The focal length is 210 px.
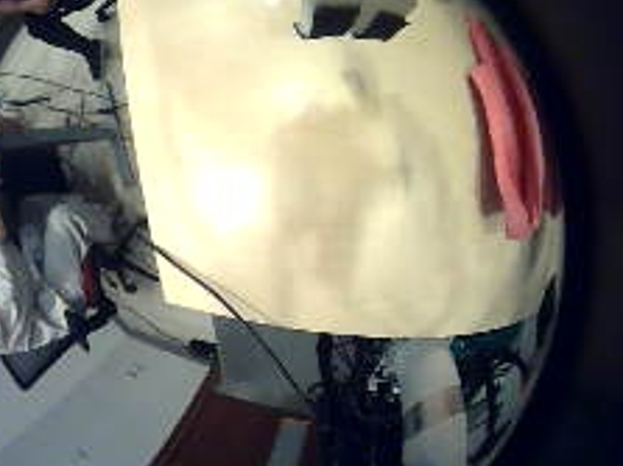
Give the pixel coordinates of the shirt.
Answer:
[509,132]

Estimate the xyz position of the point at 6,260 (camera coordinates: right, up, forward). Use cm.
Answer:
(-88.6, -9.4, 15.2)

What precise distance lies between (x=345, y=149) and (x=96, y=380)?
1.899 m

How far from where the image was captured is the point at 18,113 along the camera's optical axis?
385 mm

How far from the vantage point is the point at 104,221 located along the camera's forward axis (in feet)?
2.170

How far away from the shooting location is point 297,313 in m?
0.271

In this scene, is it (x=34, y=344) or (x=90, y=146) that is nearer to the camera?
(x=34, y=344)

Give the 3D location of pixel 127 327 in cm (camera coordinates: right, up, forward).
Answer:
(-151.3, -91.1, 124.4)

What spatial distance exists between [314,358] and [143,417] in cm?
125.2

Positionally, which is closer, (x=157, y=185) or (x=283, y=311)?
(x=157, y=185)

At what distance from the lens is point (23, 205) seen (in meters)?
0.314

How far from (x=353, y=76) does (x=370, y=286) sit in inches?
8.36

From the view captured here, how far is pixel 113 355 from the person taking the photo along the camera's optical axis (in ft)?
3.171

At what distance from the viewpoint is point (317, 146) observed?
0.205 meters

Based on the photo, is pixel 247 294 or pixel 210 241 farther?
pixel 247 294

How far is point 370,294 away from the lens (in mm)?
263

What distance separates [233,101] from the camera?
182mm

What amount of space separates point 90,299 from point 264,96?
1055mm
